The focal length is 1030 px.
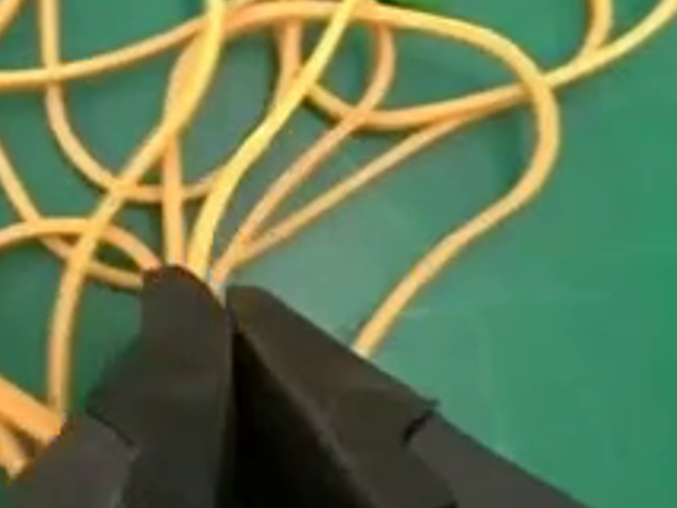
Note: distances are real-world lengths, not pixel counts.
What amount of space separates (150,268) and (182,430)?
5.6 cm

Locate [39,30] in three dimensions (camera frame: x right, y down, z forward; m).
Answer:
(-0.039, -0.030, 0.131)

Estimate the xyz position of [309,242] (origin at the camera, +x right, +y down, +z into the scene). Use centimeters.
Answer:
(-0.4, -0.2, 13.4)

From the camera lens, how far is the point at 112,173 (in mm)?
130

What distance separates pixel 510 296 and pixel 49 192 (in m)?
0.060

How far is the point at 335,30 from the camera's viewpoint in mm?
137

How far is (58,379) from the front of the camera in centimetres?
12.0

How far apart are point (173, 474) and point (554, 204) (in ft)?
0.290

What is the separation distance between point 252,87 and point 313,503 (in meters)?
0.074

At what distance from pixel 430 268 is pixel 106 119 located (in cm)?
4.6

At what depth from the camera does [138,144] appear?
131 millimetres

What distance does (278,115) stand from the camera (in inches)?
5.22

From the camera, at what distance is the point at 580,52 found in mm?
149

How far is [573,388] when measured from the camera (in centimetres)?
13.8

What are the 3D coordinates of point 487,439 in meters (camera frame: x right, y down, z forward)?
(0.017, 0.022, 0.134)

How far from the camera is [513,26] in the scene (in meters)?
0.149

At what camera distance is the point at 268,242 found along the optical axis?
132mm
